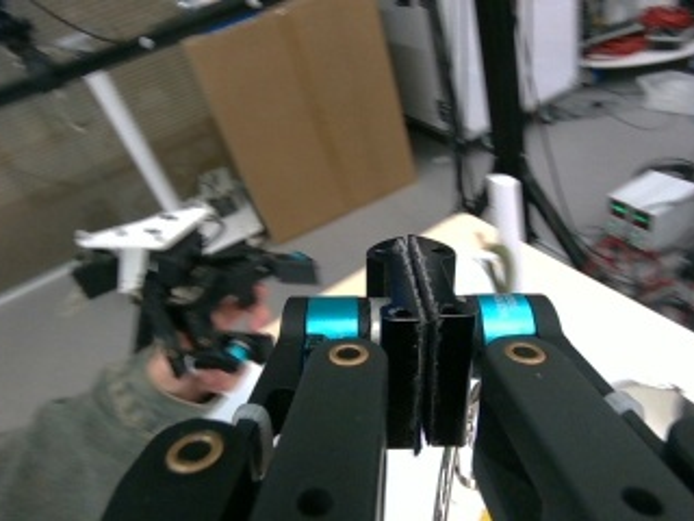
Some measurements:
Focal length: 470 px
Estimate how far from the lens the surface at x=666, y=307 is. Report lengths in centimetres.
About 127.1 cm.
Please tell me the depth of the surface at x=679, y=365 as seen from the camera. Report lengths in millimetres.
About 481 mm.
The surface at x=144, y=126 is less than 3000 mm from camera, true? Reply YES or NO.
YES.
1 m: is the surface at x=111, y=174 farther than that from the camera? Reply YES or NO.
YES.
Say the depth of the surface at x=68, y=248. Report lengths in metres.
About 2.468 m.
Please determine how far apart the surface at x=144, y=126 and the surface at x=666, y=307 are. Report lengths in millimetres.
About 2248 mm.
